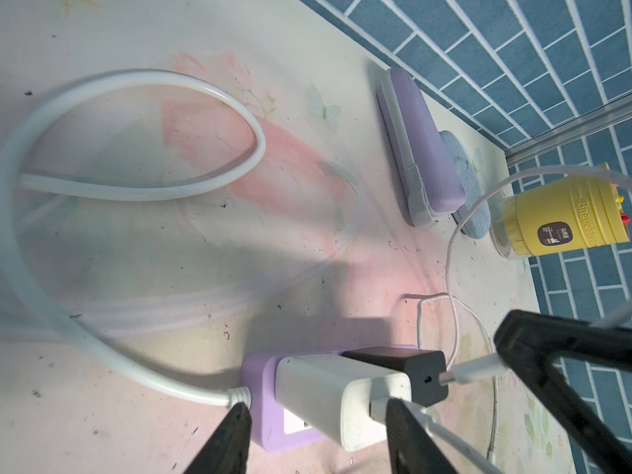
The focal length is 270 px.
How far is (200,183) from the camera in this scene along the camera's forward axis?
0.174m

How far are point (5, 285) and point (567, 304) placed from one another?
2.731ft

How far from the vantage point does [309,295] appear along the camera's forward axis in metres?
0.209

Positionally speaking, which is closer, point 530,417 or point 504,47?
point 504,47

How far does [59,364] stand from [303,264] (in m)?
0.146

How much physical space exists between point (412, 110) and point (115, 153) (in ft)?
0.931

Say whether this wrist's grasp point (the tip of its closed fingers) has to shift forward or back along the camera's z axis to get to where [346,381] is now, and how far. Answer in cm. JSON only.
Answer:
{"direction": "forward", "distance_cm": 2.2}

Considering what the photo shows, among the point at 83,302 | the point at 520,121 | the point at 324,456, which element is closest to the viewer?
the point at 83,302

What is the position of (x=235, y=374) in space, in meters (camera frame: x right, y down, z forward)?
(-0.051, 0.081, 0.163)

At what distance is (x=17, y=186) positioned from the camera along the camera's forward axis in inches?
4.97

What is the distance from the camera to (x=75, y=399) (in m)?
0.119

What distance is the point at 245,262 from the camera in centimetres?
18.4

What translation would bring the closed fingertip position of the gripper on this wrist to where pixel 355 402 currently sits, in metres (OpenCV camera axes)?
(0.017, 0.012, 0.020)

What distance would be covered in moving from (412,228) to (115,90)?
294 millimetres

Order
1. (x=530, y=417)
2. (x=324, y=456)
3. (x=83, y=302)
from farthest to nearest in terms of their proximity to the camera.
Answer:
(x=530, y=417), (x=324, y=456), (x=83, y=302)

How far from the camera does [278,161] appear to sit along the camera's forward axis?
0.222 meters

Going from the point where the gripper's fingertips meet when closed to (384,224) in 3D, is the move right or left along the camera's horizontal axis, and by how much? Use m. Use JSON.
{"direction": "right", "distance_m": 0.074}

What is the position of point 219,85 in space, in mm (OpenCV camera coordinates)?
(-72, -105, 205)

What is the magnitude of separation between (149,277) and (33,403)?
6.6 cm

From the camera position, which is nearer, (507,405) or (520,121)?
(507,405)

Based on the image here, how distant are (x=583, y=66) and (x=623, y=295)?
0.407 meters

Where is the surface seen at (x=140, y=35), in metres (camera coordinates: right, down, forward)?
(-0.112, -0.120, 0.178)

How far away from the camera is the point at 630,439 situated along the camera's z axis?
465 mm

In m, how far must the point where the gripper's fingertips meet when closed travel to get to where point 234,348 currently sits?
0.092

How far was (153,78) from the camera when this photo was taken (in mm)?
175

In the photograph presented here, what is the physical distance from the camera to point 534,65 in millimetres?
415

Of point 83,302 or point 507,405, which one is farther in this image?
point 507,405
